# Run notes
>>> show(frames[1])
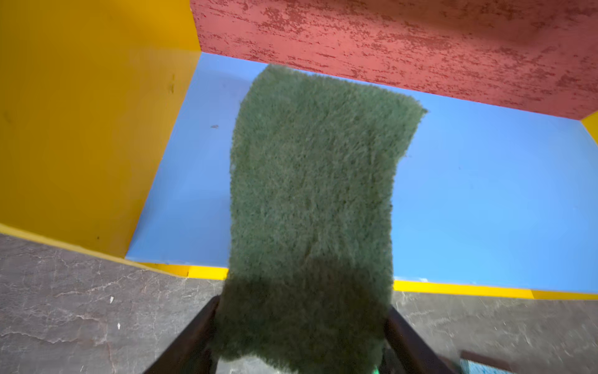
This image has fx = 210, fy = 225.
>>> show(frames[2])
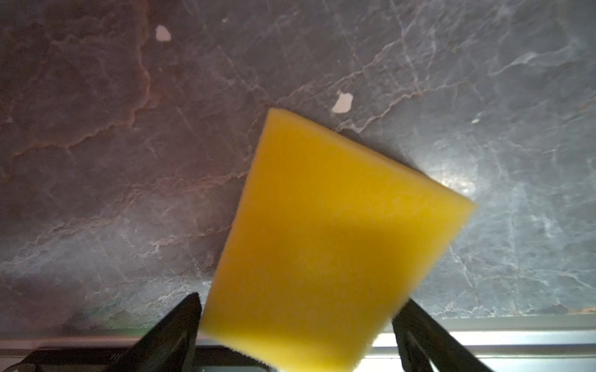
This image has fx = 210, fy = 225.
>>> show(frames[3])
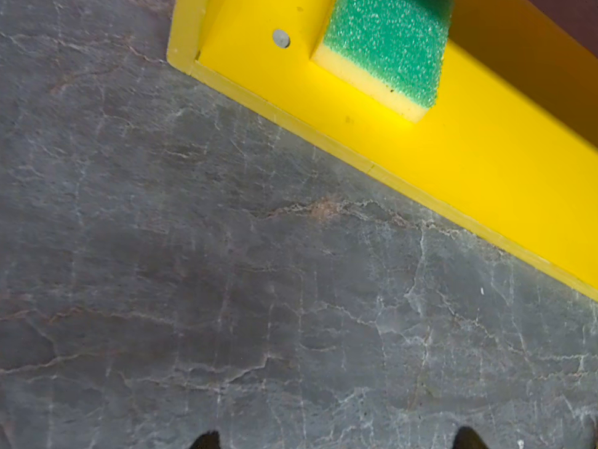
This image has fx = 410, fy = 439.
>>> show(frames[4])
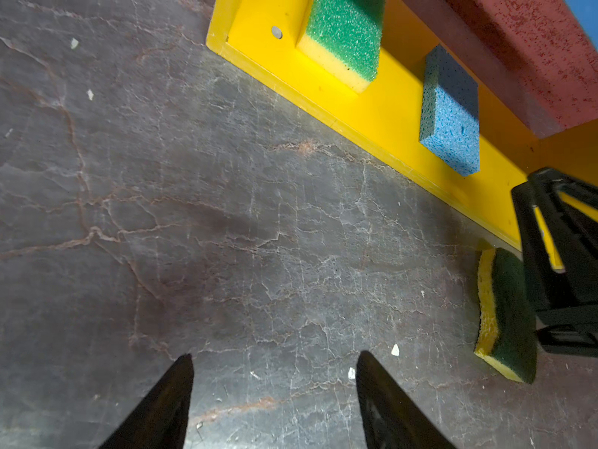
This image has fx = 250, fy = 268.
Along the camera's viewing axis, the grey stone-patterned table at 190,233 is fourteen centimetres out.
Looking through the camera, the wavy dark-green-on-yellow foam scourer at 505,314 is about twenty-seven centimetres away.
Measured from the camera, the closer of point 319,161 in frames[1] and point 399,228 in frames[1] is point 319,161 in frames[1].
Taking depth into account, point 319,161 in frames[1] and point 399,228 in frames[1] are thirteen centimetres apart.
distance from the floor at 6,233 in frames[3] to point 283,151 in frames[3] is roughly twelve centimetres
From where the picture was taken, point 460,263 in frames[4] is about twenty-nine centimetres away.
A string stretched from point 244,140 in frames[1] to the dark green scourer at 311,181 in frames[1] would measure three centimetres.
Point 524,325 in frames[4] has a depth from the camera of twenty-eight centimetres.
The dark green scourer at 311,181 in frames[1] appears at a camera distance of eight centimetres.
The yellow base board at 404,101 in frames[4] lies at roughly twenty-seven centimetres from the camera.
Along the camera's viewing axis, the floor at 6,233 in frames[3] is sixteen centimetres out.
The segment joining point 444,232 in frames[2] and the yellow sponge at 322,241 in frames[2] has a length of four centimetres.
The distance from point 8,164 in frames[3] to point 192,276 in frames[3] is eight centimetres.
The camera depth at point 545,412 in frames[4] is thirty-two centimetres.
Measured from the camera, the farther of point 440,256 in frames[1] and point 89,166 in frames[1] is point 440,256 in frames[1].
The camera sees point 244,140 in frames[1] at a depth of nine centimetres.
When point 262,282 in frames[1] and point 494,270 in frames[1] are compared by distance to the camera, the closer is point 262,282 in frames[1].
